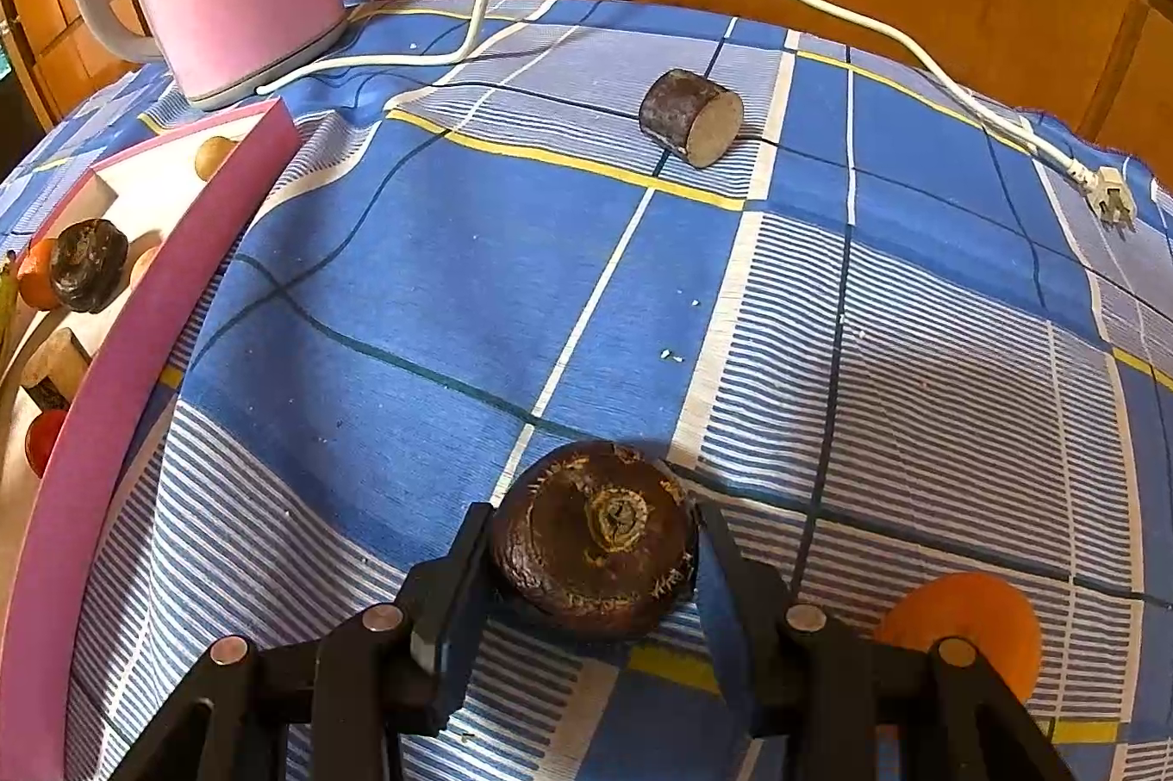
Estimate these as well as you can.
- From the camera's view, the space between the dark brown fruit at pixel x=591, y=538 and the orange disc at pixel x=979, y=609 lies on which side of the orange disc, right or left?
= left
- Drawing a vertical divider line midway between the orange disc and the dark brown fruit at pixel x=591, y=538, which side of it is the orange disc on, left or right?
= right
